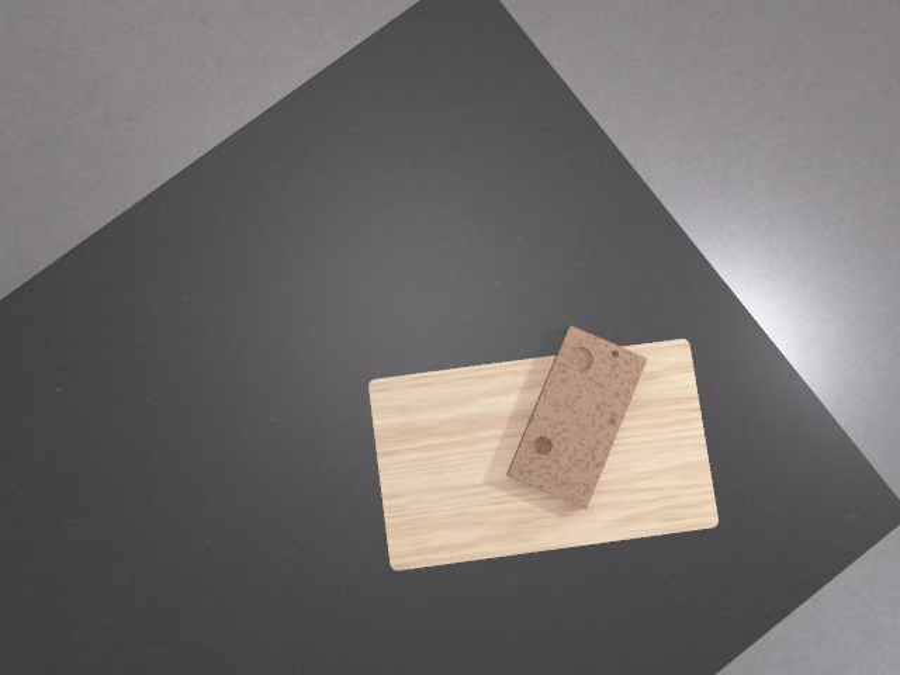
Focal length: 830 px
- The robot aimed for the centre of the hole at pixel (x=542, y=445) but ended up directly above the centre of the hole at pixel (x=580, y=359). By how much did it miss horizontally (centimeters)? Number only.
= 10.7
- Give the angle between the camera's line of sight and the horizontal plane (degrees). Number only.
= 84
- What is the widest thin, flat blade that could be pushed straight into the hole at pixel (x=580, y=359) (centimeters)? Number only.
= 2.9
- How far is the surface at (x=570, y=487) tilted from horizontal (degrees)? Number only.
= 0
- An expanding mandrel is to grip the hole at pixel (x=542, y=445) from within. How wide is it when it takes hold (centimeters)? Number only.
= 2.1
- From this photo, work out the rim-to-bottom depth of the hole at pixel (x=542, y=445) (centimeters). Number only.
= 1.0
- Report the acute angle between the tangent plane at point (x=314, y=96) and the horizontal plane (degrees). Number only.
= 0
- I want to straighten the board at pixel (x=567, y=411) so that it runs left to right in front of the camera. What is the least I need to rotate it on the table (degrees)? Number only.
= 67
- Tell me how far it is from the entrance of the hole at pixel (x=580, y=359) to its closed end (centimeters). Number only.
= 0.5
